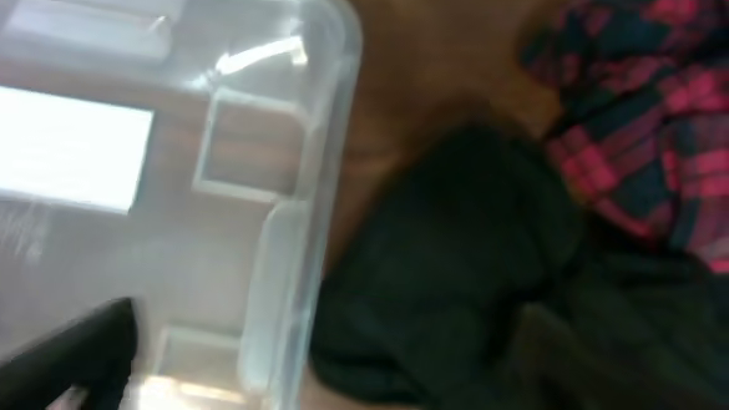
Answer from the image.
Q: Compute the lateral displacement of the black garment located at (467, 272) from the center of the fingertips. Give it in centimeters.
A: Just about 8.7 cm right.
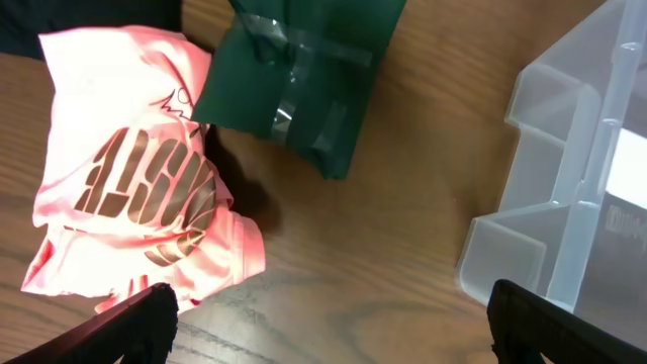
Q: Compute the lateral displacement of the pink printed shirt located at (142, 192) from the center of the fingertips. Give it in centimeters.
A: Just about 12.3 cm left.
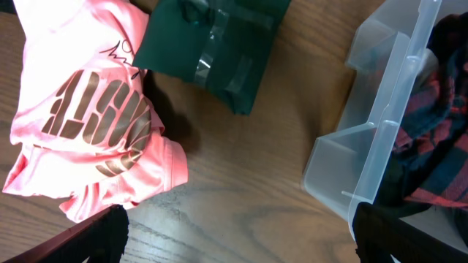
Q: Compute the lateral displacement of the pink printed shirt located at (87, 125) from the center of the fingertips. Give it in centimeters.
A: Just about 12.9 cm left.
